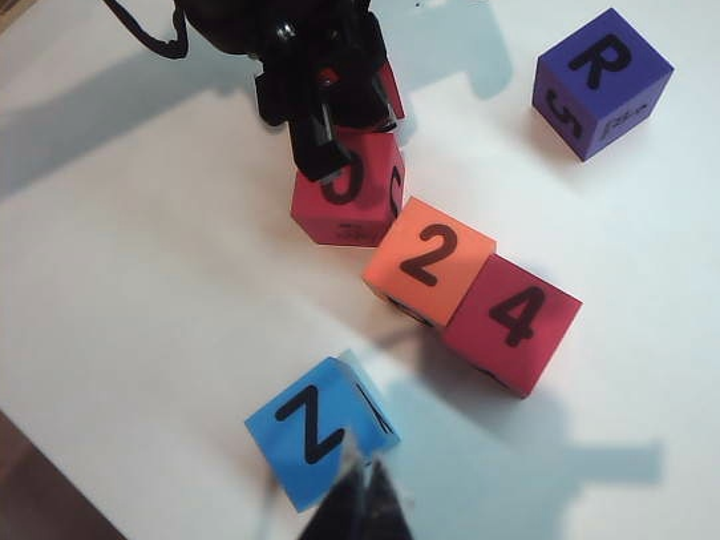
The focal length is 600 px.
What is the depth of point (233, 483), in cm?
32.7
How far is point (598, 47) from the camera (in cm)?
32.6
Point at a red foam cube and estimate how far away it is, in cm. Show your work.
Location: (510, 322)
Edges: (465, 297), (554, 351)
Span in pixels = √((554 − 465)² + (351 − 297)²) = 104 px
True span ≈ 4.8 cm
Distance from the camera = focal length × true span ÷ span in pixels = 600 × 4.8 ÷ 104 = 27.7 cm
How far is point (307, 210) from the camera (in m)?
0.312
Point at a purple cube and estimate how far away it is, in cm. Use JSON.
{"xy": [602, 79], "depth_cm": 32.0}
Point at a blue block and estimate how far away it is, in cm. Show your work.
Location: (298, 428)
Edges: (288, 387), (340, 458)
Span in pixels = √((340 − 288)² + (458 − 387)²) = 88 px
True span ≈ 4.1 cm
Distance from the camera = focal length × true span ÷ span in pixels = 600 × 4.1 ÷ 88 = 28.0 cm
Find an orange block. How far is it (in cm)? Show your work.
Location: (428, 261)
Edges: (402, 306), (453, 218)
Span in pixels = √((453 − 402)² + (306 − 218)²) = 102 px
True span ≈ 5.1 cm
Distance from the camera = focal length × true span ÷ span in pixels = 600 × 5.1 ÷ 102 = 30.0 cm
